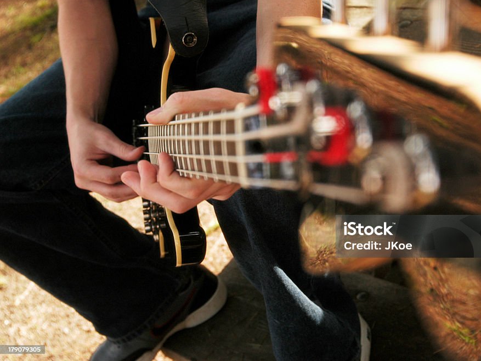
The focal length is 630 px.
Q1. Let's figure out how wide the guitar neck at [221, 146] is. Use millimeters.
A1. 54 millimeters

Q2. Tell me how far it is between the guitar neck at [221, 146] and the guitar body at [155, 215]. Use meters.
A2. 0.386 meters

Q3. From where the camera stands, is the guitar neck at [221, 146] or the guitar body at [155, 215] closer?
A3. the guitar neck

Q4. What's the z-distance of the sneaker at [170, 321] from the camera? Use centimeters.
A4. 98.1 centimeters

